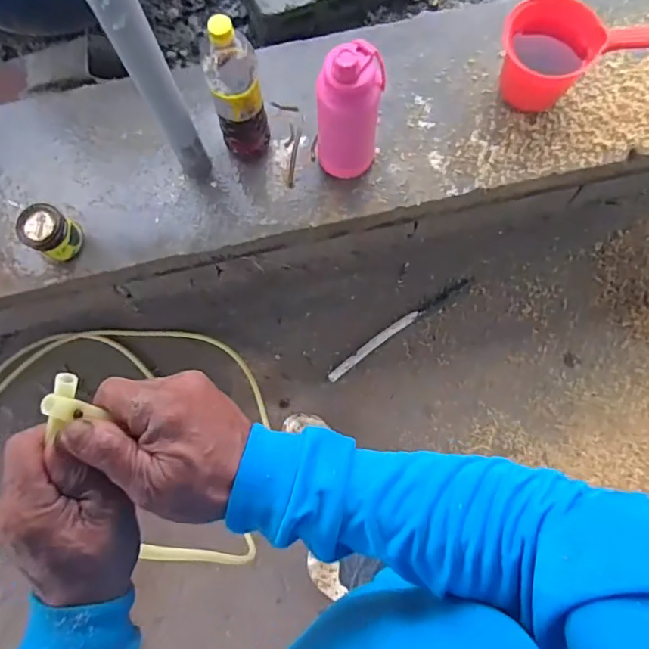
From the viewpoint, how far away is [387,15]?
52.61 inches

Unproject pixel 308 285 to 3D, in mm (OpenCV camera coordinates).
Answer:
(-39, -98, 1372)

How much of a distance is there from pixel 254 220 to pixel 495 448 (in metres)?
0.81

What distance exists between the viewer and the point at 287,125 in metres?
0.96

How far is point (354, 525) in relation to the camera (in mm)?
312

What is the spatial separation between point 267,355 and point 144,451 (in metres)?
1.07

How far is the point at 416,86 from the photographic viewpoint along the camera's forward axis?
969mm

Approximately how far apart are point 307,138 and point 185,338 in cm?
66.0

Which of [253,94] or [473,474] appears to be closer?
[473,474]

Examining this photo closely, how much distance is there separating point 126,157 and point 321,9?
2.008 feet

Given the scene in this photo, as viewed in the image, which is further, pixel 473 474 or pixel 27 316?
pixel 27 316

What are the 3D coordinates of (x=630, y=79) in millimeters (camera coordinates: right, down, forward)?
(540, -432, 963)

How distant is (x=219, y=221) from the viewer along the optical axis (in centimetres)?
92.5

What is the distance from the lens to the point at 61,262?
35.49 inches

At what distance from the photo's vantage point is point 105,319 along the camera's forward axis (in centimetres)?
140.9

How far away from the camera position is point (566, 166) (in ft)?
3.08

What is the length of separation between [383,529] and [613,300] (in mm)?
1282

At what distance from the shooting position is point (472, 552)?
302 millimetres

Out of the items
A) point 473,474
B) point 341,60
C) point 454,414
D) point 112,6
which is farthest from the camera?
point 454,414

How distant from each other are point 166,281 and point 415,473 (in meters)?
1.12

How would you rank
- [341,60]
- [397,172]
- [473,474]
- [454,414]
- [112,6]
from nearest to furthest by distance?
[473,474] → [112,6] → [341,60] → [397,172] → [454,414]

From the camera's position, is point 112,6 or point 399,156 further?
point 399,156

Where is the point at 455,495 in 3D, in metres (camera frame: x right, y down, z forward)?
(0.076, 0.099, 0.315)
